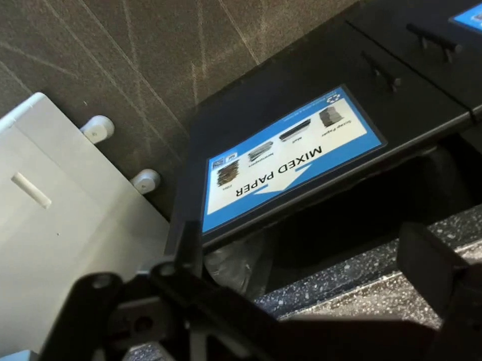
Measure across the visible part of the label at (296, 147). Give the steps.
Physical size ≈ 28.2 cm
Edge pixels: (206, 192), (362, 115)
Size in pixels = sqrt((362 - 206)^2 + (192 - 115)^2) = 174 px
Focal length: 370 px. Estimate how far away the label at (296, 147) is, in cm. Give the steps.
Distance = focal length * physical size / size in pixels = 370 * 28.2 / 174 = 60.0 cm
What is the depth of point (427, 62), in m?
0.540
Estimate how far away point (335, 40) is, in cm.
84.0
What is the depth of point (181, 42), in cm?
105.0
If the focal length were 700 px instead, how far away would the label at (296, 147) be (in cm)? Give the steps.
Distance = focal length * physical size / size in pixels = 700 * 28.2 / 174 = 113.4 cm
